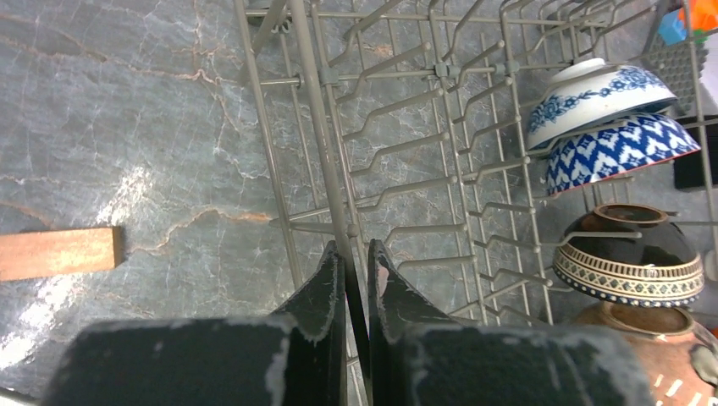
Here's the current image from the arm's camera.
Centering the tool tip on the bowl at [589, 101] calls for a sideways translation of 188 mm right.
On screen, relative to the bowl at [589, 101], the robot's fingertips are lower.
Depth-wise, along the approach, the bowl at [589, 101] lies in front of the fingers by 173 mm.
